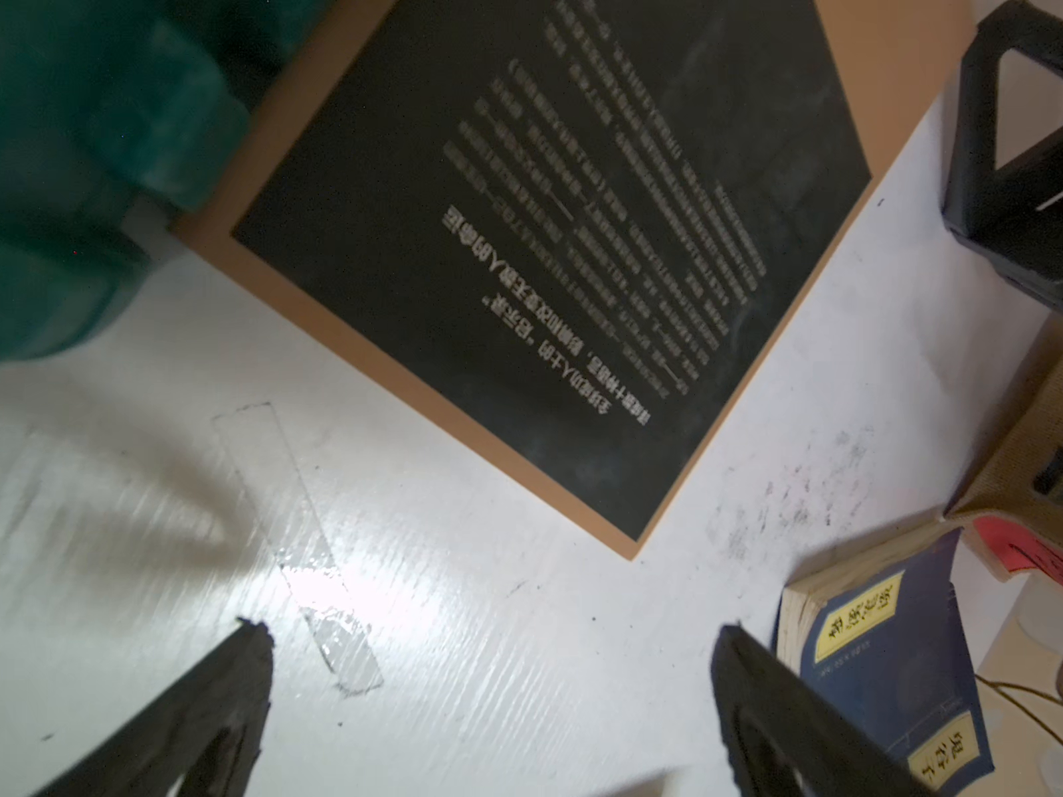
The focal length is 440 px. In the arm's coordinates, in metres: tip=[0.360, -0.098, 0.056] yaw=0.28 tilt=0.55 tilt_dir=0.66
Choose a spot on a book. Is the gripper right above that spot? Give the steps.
Book: at (873, 643)
Going straight down, the gripper lands at: (423, 547)
Gap right in the picture ~ 0.266 m
Gap up in the picture ~ -0.131 m
Picture right, in the arm's axes = (cos(yaw), sin(yaw)) = (cos(0.28), sin(0.28)) = (0.961, 0.276)
Picture up, in the arm's axes = (-sin(yaw), cos(yaw)) = (-0.276, 0.961)
Move = gap right * picture right + gap up * picture up = 0.266 * (0.961, 0.276) + (-0.131) * (-0.276, 0.961) = (0.292, -0.052) m
New position = tip + move = (0.360, -0.098) + (0.292, -0.052) = (0.652, -0.150) m
Length of the move = sqrt(0.292**2 + (-0.052)**2) = 0.297 m
Lined up (within 0.02 m)? 0.297 >= 0.02, so no
